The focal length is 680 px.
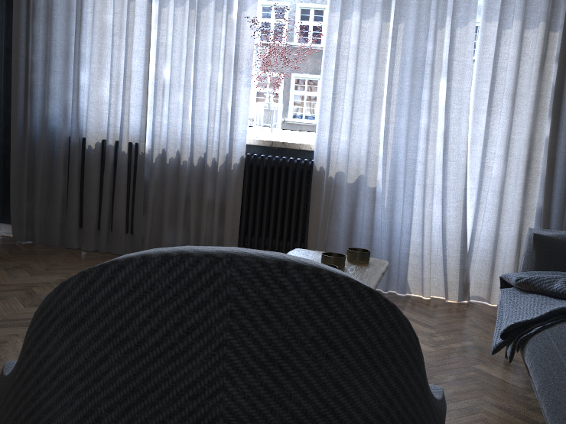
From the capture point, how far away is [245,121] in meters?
4.23

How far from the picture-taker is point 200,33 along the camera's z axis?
4.17m

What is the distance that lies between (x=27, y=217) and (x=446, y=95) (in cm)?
285

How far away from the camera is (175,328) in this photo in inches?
25.5

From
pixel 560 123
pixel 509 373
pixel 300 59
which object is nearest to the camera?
pixel 509 373

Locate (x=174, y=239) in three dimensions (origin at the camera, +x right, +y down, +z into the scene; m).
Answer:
(-0.70, 0.18, 4.40)

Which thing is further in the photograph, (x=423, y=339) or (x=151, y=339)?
(x=423, y=339)

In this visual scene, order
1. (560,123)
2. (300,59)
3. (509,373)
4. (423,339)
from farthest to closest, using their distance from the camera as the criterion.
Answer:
(300,59) → (560,123) → (423,339) → (509,373)

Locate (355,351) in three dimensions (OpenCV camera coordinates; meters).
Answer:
(0.07, 0.14, 0.69)

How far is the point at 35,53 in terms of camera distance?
4527mm

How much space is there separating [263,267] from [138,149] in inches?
154

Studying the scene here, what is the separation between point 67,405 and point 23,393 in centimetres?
8

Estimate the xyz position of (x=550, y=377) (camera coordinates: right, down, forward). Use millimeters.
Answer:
(720, 445, 1785)

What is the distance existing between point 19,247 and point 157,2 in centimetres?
180

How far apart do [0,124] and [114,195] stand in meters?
1.02

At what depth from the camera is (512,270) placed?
3.93 metres

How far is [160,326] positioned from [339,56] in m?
3.52

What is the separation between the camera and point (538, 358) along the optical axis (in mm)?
1962

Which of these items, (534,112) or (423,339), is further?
(534,112)

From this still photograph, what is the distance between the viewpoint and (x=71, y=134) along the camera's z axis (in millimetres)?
4476

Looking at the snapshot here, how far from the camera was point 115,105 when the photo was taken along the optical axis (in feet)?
14.5

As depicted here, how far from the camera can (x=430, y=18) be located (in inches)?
153
